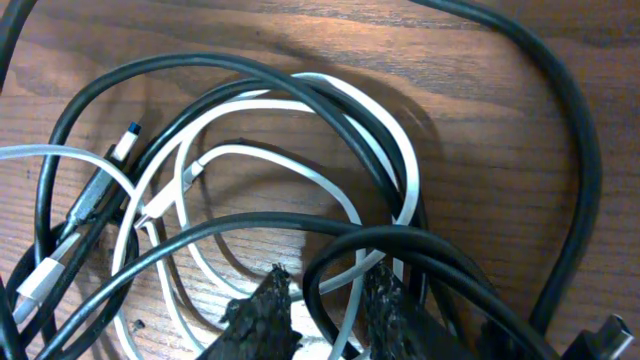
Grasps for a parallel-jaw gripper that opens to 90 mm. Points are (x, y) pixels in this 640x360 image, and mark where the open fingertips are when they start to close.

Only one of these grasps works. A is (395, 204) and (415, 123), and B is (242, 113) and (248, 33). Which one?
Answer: B

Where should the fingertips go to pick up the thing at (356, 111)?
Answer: [[241, 120], [260, 32]]

